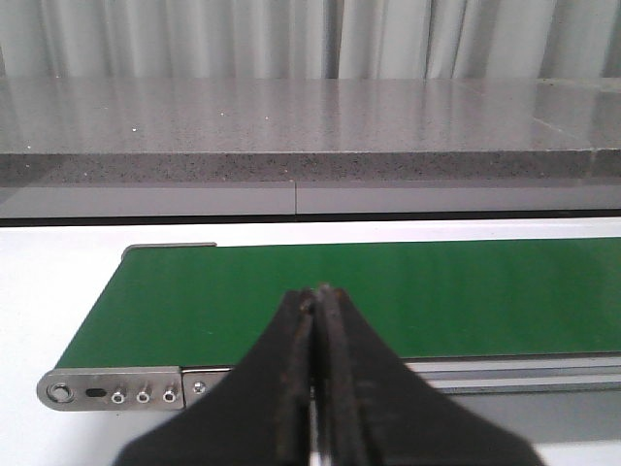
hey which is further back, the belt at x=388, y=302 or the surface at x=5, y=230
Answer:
the surface at x=5, y=230
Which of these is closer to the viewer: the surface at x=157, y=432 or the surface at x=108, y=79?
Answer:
the surface at x=157, y=432
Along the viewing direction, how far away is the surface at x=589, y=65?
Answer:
114.9 centimeters
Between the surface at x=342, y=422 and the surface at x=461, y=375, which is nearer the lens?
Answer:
the surface at x=342, y=422
